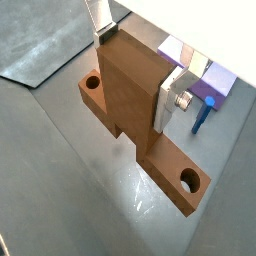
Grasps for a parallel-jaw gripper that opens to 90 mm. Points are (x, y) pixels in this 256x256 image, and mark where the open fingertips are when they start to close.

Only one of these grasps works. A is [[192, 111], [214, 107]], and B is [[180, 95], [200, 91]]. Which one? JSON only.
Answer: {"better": "A", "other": "misses"}

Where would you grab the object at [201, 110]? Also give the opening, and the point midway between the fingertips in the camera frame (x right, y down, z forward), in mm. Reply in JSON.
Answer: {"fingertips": [[196, 105], [212, 117]], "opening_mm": 43, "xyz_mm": [194, -30, 381]}

